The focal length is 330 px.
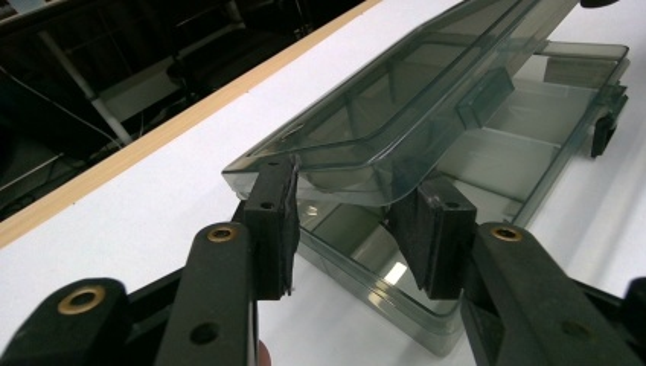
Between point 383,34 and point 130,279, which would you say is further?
point 383,34

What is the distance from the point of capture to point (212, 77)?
3.589ft

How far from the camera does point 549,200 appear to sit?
0.567 ft

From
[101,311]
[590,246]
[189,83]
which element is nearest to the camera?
[101,311]

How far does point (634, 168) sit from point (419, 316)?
0.515ft

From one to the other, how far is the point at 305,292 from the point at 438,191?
10.8 centimetres

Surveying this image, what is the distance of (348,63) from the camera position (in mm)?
356

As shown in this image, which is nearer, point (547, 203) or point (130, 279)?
point (547, 203)

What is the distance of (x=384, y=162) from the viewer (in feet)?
0.299

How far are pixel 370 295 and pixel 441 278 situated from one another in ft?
0.229

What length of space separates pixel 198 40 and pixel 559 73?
160.5 cm

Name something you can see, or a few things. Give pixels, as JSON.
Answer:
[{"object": "lid", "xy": [396, 115]}]

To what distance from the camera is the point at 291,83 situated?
1.167 ft

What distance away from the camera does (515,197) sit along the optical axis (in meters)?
0.175

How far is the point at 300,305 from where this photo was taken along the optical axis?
0.166 metres

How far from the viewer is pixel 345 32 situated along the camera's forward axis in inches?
16.51

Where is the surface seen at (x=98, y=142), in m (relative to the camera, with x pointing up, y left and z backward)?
(0.200, 1.107, -1.618)

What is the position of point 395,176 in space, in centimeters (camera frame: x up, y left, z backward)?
(0.2, -2.0, -9.2)
